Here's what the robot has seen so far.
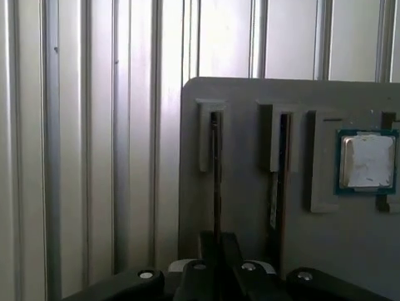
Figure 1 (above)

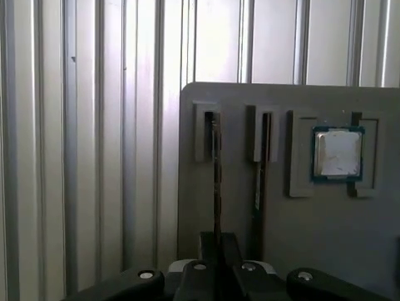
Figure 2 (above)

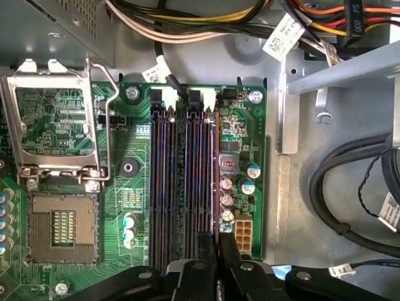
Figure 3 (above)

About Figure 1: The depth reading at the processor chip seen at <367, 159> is 7.2in.
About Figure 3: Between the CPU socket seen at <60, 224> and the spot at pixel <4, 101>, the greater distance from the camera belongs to the CPU socket seen at <60, 224>.
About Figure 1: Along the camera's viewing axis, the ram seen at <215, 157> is 6.9in out.
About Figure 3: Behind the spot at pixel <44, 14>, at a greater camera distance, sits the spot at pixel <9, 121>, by 2.9in.
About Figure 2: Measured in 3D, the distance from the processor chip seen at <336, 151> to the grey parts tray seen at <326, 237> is 2.5in.
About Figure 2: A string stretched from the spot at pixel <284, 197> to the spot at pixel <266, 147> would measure 1.6in.
